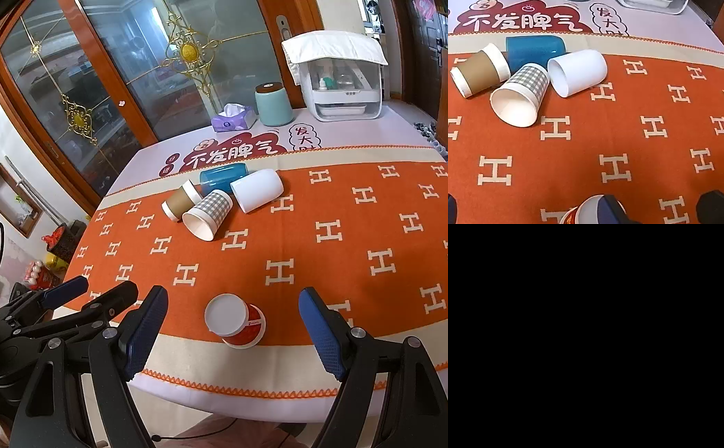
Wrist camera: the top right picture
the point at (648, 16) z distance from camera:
701 millimeters.
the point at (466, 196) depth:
284 millimeters.
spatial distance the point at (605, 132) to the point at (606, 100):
70 millimeters.
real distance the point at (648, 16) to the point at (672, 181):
525 millimeters.
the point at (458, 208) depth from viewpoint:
272 millimeters.
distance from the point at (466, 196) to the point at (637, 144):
277 millimeters.
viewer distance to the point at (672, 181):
368 millimeters.
